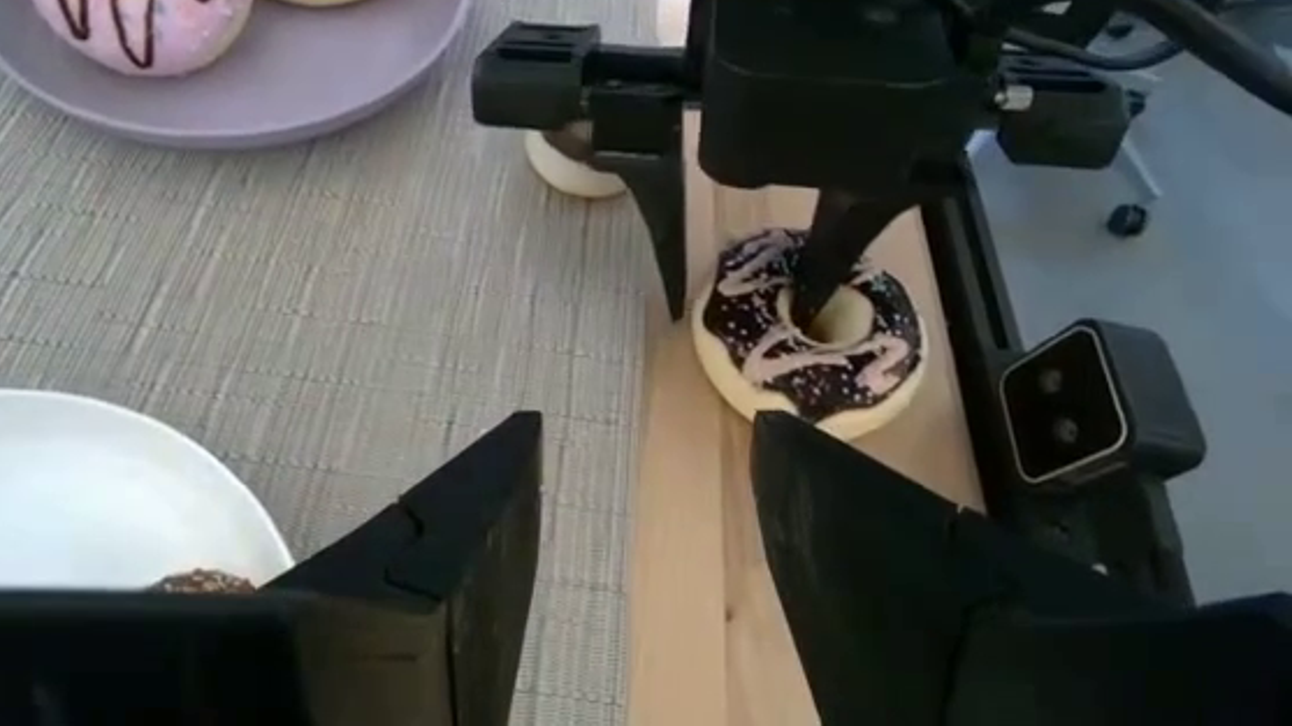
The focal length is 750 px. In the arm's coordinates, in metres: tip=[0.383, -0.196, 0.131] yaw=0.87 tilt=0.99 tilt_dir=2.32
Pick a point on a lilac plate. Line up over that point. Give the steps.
Lilac plate: pixel (228, 89)
Going straight down, the gripper lands at: (516, 649)
Offset right in the picture ≈ -0.128 m
Offset up in the picture ≈ 0.211 m
Picture right, in the arm's axes = (cos(yaw), sin(yaw)) = (cos(0.87), sin(0.87)) = (0.645, 0.764)
Picture up, in the arm's axes = (-sin(yaw), cos(yaw)) = (-0.764, 0.645)
Move = offset right × picture right + offset up × picture up = -0.128 × (0.645, 0.764) + 0.211 × (-0.764, 0.645) = (-0.244, 0.038) m
Target = tip + move = (0.383, -0.196) + (-0.244, 0.038) = (0.139, -0.158) m
Distance to move = √((-0.244)² + 0.038²) = 0.247 m
Already lined up (within 0.02 m)? 0.247 ≥ 0.02, so no
